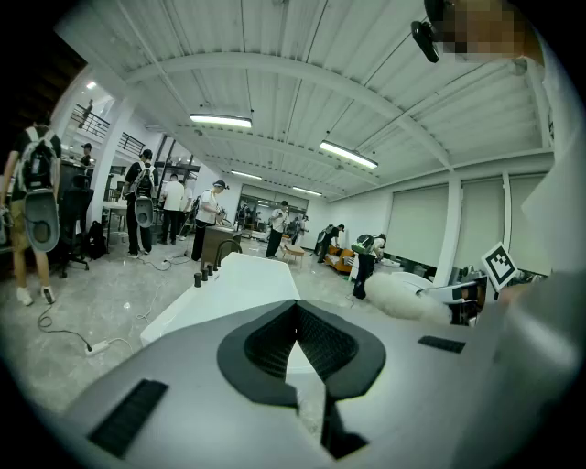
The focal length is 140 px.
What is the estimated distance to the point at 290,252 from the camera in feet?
11.912

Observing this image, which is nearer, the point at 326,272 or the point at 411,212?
the point at 411,212

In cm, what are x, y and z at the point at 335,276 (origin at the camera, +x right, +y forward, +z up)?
(111.4, 359.1, -110.6)

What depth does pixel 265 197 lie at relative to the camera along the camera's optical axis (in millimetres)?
5303

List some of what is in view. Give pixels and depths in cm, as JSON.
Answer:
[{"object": "tub", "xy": [241, 280], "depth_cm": 104.8}]

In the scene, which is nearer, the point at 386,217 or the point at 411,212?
the point at 411,212

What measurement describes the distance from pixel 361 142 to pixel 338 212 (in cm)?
389.5

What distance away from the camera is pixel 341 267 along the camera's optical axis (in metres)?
3.739

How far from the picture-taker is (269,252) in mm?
3840

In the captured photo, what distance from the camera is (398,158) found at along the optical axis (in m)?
2.250

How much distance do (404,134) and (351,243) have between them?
11.830 feet

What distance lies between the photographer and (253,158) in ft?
13.411

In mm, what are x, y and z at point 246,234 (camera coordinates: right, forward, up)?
(-1907, 5373, 56)

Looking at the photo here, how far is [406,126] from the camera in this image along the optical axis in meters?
1.265

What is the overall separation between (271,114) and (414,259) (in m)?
4.016

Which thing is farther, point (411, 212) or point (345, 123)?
point (411, 212)

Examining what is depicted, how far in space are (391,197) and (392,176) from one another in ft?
1.965

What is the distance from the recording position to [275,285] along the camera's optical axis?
1.119 meters
